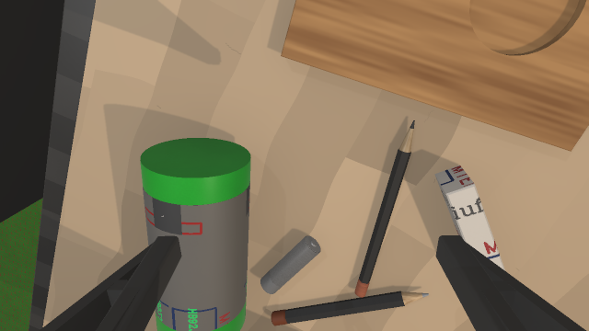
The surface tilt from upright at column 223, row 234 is 43°.
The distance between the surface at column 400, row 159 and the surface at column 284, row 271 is 10.7 cm.
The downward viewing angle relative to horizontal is 66°.
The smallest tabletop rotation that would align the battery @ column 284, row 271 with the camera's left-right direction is 51°.
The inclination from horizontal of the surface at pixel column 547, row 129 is 0°.
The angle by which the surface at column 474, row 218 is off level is 0°.
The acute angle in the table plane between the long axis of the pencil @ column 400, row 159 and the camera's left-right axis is 81°.
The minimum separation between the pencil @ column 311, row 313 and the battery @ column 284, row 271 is 2.1 cm.
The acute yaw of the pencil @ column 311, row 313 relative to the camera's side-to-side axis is 19°.
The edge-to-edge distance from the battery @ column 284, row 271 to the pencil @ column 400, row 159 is 3.0 cm.
